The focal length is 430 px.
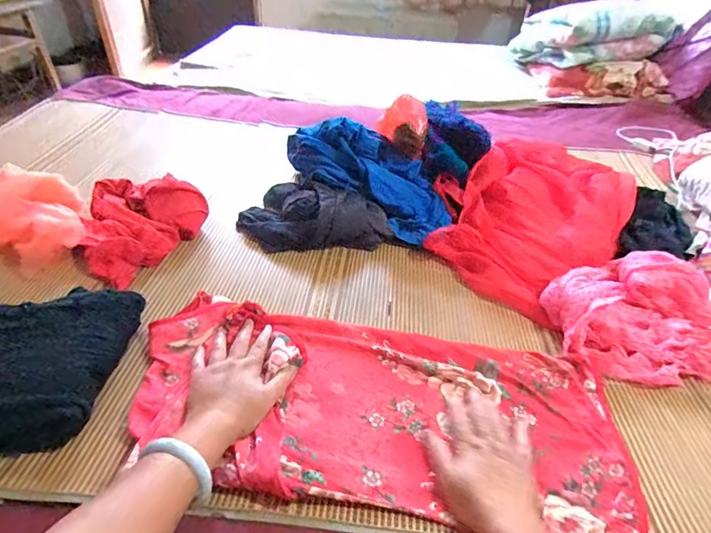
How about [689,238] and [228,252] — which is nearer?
[228,252]

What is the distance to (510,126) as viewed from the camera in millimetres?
1218

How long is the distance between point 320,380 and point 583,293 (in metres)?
0.40

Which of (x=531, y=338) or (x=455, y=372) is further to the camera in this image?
(x=531, y=338)

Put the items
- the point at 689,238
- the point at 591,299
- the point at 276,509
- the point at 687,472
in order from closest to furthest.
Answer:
1. the point at 276,509
2. the point at 687,472
3. the point at 591,299
4. the point at 689,238

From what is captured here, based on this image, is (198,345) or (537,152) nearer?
(198,345)

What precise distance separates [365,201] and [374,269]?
0.14 meters

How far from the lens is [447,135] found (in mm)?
834

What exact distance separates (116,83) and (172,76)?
0.26 metres

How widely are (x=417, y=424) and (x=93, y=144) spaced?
96.3cm

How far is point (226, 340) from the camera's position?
22.84 inches

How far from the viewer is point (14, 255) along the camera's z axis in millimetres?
673

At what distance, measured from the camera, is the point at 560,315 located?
2.083ft

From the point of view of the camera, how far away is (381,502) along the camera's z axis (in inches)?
17.08

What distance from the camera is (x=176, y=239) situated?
0.72 m

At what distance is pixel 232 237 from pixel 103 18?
2200mm

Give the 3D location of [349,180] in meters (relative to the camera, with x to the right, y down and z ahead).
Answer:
(-0.012, -0.164, 0.828)

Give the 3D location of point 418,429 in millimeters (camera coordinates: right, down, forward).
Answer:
(73, 190, 506)

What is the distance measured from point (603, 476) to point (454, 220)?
0.48 meters

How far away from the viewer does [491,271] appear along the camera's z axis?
0.72 m

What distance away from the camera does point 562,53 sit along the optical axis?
149.9cm

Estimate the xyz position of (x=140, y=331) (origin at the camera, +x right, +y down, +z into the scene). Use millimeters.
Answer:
(-290, 87, 582)

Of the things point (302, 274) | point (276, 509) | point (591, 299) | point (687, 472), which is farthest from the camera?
point (302, 274)
